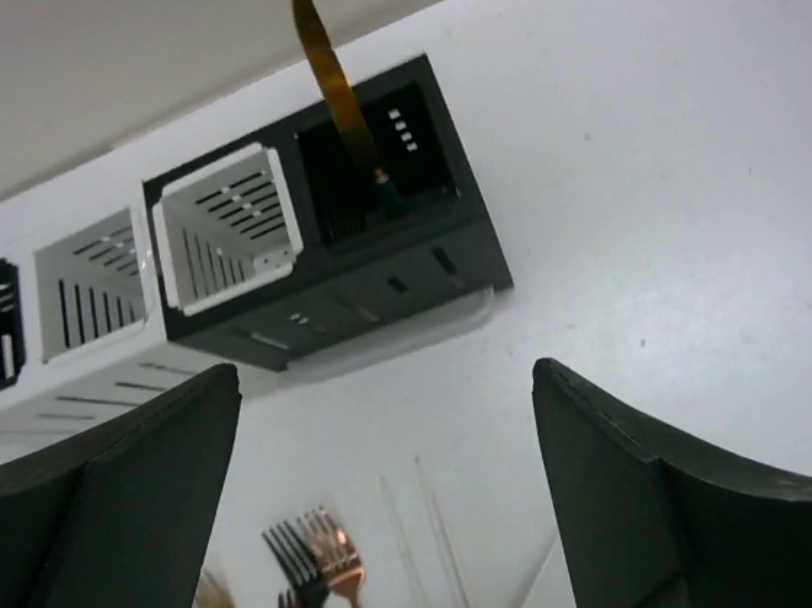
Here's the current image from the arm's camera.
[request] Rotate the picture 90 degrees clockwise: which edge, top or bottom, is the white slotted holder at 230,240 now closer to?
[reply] top
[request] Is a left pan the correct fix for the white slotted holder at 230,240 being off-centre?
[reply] yes
